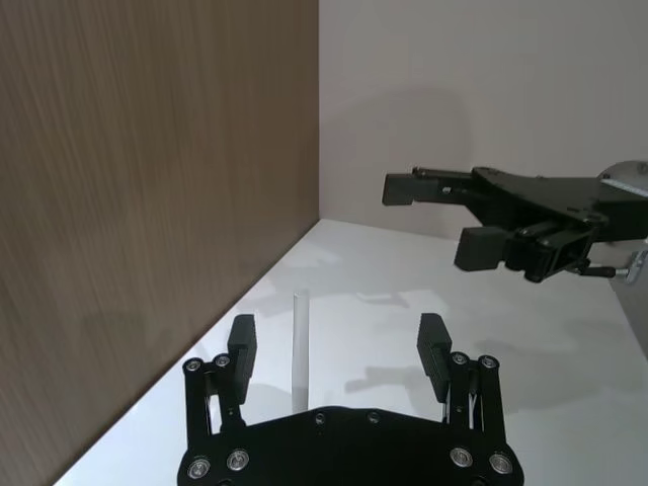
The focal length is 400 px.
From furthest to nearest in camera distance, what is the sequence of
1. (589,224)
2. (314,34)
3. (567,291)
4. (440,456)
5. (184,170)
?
(314,34), (567,291), (184,170), (589,224), (440,456)

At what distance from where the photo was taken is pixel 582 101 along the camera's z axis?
581 mm

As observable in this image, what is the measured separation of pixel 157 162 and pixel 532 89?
1.778ft

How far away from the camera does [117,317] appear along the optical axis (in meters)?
0.361

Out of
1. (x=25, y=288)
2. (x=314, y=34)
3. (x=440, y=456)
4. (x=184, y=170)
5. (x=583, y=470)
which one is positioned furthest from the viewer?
(x=314, y=34)

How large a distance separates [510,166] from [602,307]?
0.847 ft

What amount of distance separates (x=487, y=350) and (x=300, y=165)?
0.422 meters

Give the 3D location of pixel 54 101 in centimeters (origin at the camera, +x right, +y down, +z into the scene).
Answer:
(-18.4, -9.8, 27.0)

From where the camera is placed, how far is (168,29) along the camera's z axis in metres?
0.353

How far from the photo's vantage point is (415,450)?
114 mm

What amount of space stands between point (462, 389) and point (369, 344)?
0.319 m

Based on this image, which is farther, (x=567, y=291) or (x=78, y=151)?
(x=567, y=291)

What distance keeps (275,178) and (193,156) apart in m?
0.205

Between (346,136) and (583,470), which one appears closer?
(583,470)

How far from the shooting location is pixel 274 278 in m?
0.592

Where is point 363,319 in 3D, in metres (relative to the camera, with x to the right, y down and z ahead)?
(0.051, 0.093, 0.501)

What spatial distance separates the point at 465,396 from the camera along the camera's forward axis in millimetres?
144

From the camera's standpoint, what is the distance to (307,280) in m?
0.585

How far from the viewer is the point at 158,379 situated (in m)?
0.432

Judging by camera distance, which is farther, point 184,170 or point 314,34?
point 314,34

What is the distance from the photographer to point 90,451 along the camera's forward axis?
0.347m

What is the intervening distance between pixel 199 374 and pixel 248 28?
443mm

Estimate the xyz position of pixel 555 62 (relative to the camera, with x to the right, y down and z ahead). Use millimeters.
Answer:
(334, -263, 566)
